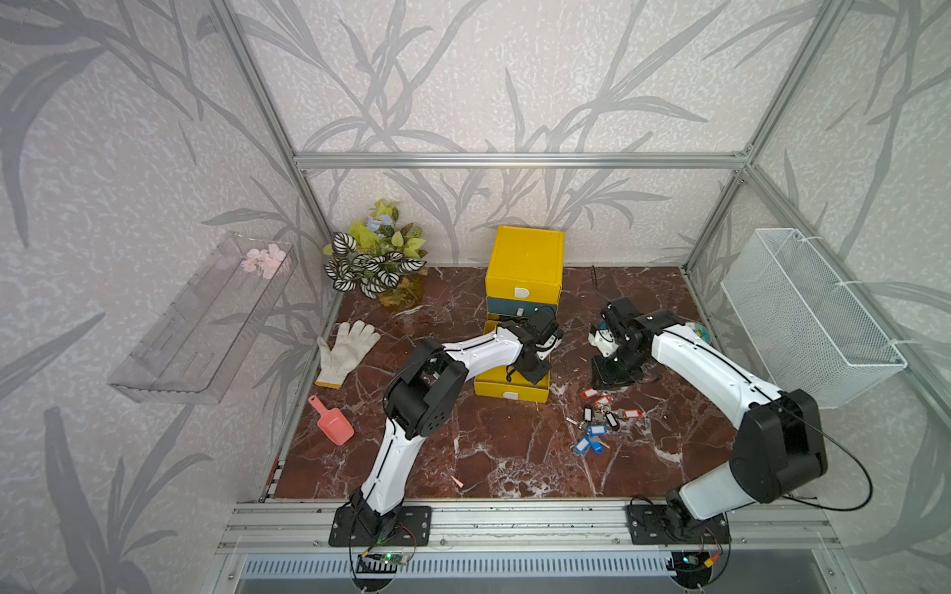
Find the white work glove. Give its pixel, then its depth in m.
(353, 341), 1.038 m
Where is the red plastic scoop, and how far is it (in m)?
(332, 421), 0.889 m
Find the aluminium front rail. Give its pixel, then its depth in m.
(756, 526), 0.764 m
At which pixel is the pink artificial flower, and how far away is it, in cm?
(267, 261), 78.3 cm
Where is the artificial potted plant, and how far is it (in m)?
(382, 257), 0.880 m
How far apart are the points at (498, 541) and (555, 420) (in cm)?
28.6
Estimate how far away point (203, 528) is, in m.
0.70
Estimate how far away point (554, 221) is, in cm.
114.5
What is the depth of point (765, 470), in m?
0.44
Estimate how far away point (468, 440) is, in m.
0.87
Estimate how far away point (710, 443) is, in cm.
85.8
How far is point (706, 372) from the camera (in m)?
0.52
